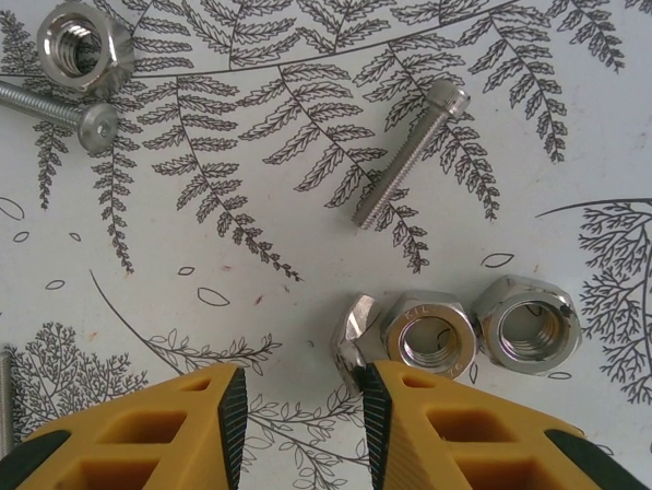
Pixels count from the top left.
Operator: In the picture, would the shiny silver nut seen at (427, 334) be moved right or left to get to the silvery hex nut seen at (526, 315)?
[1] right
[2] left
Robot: 1
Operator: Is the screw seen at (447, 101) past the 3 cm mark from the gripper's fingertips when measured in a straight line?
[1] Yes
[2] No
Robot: 1
